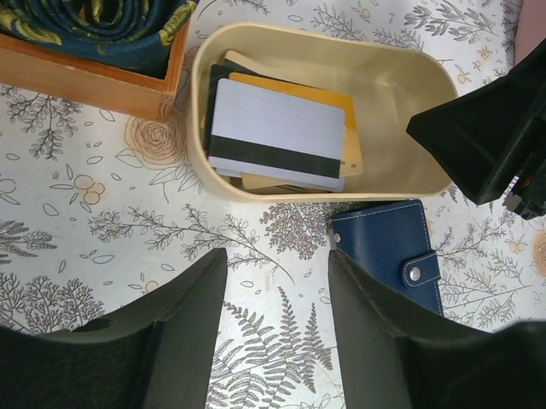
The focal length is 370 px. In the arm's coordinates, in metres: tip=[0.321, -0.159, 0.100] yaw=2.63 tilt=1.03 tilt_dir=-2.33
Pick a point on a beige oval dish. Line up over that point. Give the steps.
Beige oval dish: pixel (424, 81)
Where the gripper would land: (224, 252)
Gap right in the image ≈ 0.137 m
Gap up in the image ≈ 0.124 m
Image right, in the arm's axes = (cos(yaw), sin(yaw)) = (cos(2.63), sin(2.63)) = (-0.872, 0.490)
Image up, in the arm's axes = (-sin(yaw), cos(yaw)) = (-0.490, -0.872)
Move = gap right · image right + gap up · image up = 0.137 · (-0.872, 0.490) + 0.124 · (-0.490, -0.872) = (-0.180, -0.041) m
New position = tip + move = (0.321, -0.159) + (-0.180, -0.041) = (0.141, -0.200) m
Distance to move = √((-0.180)² + (-0.041)²) = 0.185 m
Lined up to begin with (within 0.02 m)? 0.185 ≥ 0.02, so no
